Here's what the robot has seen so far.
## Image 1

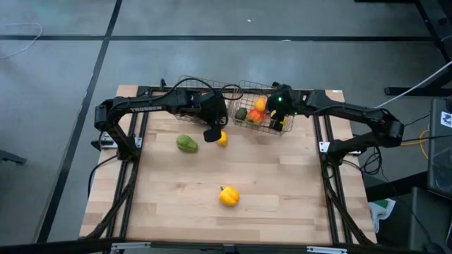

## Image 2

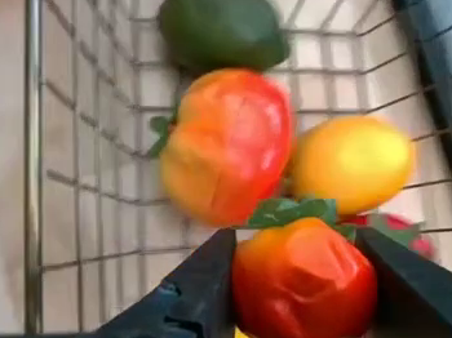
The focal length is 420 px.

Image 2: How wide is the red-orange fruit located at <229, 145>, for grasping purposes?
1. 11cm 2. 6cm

2.

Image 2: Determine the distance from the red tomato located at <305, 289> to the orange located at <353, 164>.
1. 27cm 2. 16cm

2.

